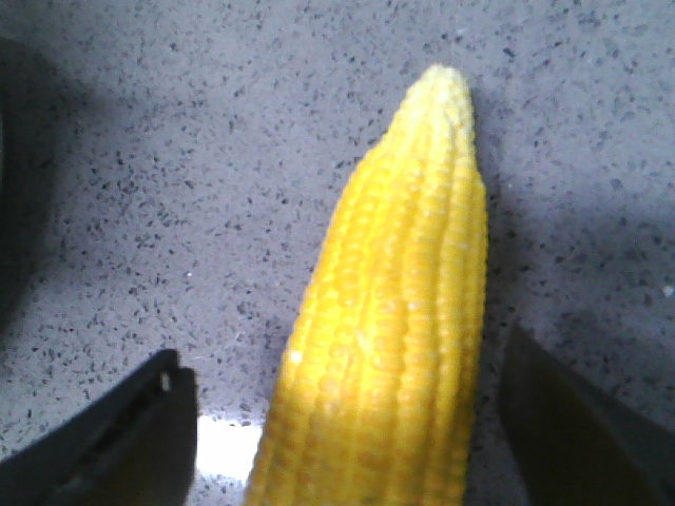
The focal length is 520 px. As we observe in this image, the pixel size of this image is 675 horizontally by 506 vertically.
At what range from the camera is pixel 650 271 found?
0.148m

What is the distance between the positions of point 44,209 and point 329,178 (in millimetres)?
116

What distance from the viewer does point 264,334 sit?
171mm

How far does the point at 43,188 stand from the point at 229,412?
0.119 m

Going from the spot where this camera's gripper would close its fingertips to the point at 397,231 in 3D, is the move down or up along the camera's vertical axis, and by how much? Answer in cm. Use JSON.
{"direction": "up", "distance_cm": 3.4}

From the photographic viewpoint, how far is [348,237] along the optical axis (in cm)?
13.1

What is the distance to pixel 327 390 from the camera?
11.7cm

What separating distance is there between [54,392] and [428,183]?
0.149 m

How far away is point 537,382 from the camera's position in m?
0.095

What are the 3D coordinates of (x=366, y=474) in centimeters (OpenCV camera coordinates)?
(0.7, 4.8, 10.8)

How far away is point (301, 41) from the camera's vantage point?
19.7 cm

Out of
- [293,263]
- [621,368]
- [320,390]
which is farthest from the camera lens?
[293,263]

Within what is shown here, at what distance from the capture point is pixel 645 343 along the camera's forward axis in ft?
0.470

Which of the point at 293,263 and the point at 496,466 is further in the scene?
the point at 293,263

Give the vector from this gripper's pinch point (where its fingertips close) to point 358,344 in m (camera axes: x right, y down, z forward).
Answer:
(0.002, -0.009, 0.001)

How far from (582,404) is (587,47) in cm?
12.9

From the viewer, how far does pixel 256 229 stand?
0.181m

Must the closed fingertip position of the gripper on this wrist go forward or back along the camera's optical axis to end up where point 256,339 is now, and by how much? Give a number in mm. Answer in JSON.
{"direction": "forward", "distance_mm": 54}

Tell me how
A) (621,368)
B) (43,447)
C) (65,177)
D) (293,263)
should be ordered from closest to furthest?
(43,447)
(621,368)
(293,263)
(65,177)

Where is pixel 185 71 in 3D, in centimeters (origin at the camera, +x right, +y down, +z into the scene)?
(-5.9, -6.7, 20.7)

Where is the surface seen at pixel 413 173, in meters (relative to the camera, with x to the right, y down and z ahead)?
(0.020, -0.017, 0.133)

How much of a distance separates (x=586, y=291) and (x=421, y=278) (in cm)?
5.9

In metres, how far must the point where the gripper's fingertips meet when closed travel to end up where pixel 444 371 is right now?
0.022

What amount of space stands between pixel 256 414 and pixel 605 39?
0.536 feet

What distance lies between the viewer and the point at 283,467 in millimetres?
114

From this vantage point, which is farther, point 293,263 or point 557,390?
point 293,263

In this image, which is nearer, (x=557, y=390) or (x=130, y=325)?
(x=557, y=390)
